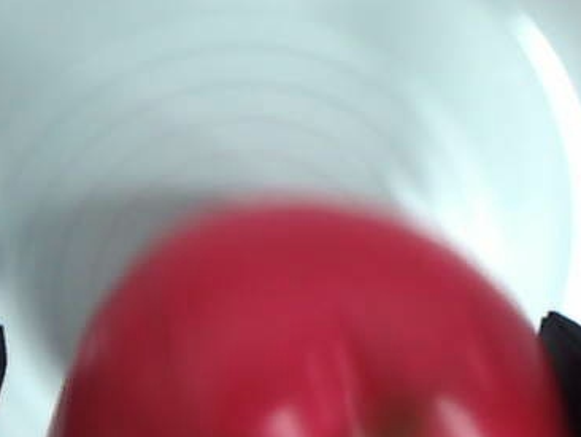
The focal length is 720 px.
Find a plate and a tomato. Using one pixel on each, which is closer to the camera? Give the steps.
Plate: at (234, 19), depth ≈ 13.4 cm
Tomato: at (311, 385), depth ≈ 10.3 cm
Depths: 10.3 < 13.4
Closer: tomato
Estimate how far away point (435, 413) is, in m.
0.103
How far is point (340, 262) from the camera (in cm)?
11.5
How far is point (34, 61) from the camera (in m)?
0.130
